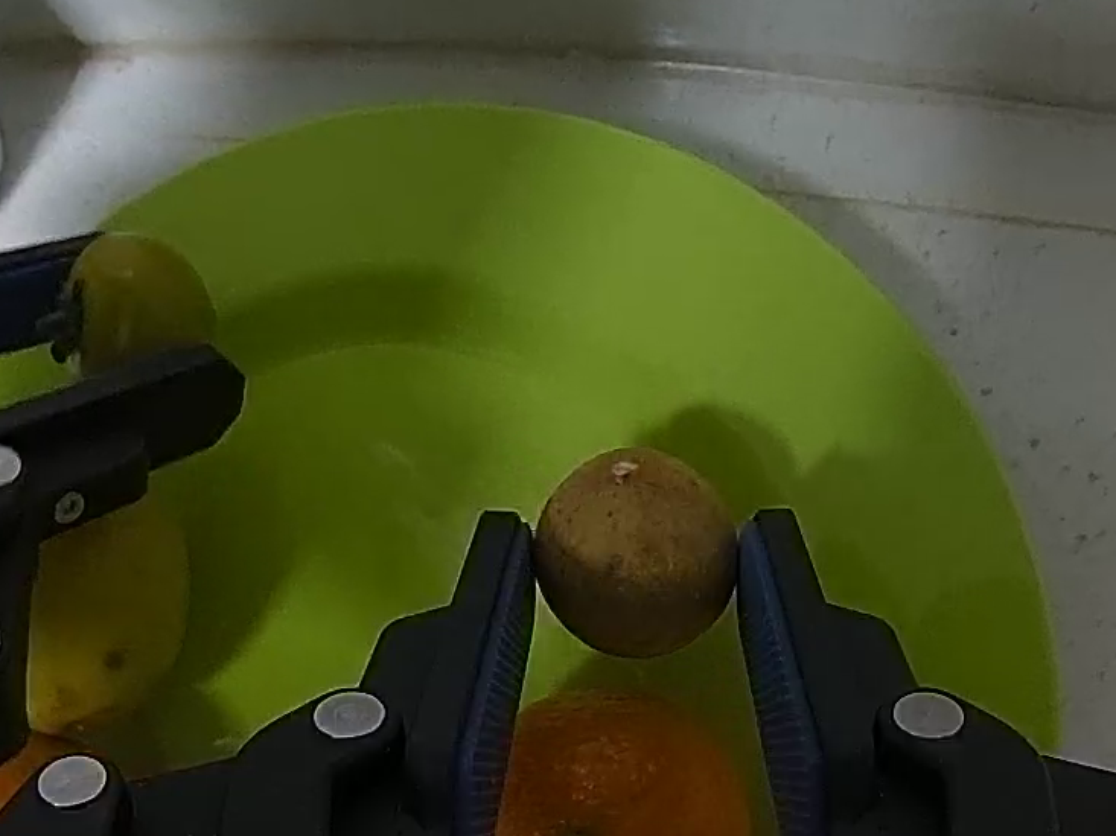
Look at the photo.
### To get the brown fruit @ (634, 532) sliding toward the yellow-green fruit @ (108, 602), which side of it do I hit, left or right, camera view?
right

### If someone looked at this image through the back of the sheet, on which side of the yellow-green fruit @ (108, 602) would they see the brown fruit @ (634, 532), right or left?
left

